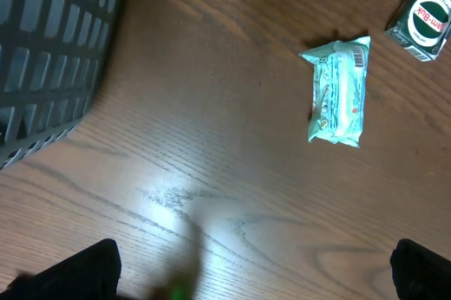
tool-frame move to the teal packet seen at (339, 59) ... Right by 0.091 meters / up by 0.034 meters / forward by 0.244 meters
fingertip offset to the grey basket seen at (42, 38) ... Left by 0.128 meters / up by 0.062 meters / forward by 0.112 meters
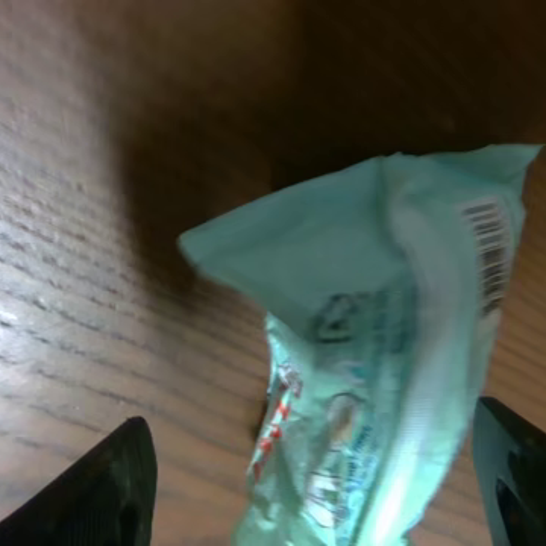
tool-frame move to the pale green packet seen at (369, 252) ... Right by 0.013 meters / up by 0.036 meters / forward by 0.015 meters
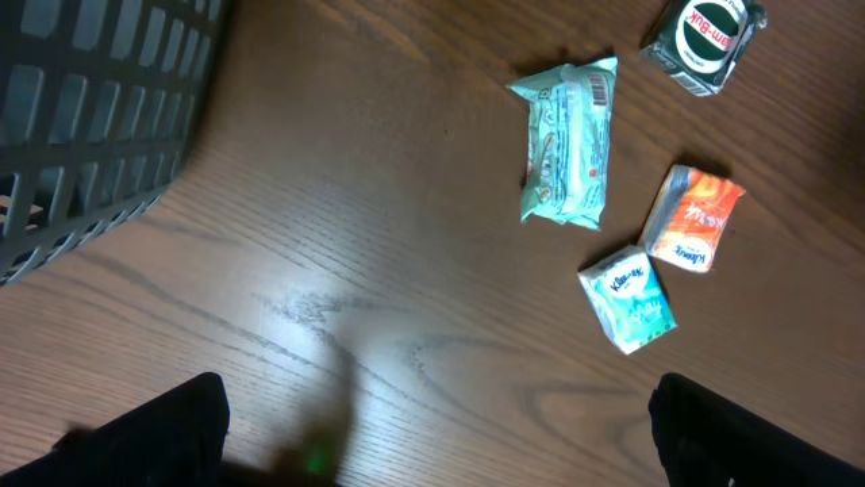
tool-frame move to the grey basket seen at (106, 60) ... Left by 0.128 meters / up by 0.062 meters / forward by 0.112 meters
